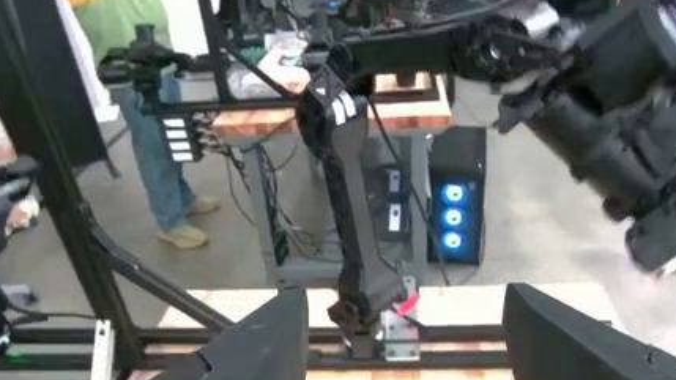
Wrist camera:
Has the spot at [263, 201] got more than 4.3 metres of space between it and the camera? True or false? False
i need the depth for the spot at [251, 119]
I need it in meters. Roughly 1.76 metres
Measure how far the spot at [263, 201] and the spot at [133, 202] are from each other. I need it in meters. Roughly 1.58 metres
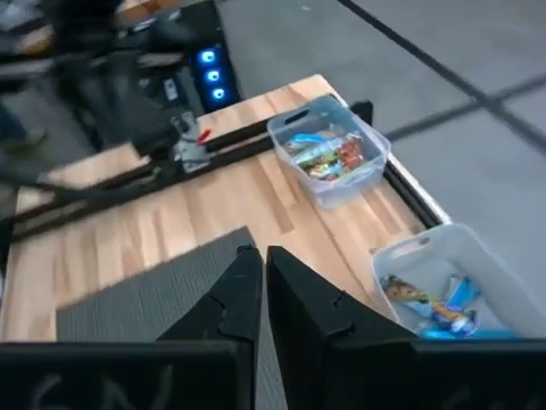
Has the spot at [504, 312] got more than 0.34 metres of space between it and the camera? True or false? True
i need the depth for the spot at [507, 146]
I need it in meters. Roughly 1.81 metres
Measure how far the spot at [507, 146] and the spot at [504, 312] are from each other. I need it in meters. Roughly 1.59 metres
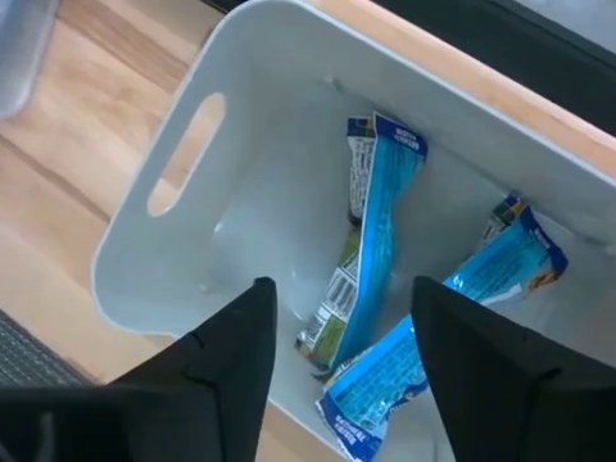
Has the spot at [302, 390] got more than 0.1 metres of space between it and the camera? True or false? True
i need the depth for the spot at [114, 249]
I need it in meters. Roughly 0.17 metres
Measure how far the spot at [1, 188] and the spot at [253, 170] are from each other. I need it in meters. Roughly 0.18 metres
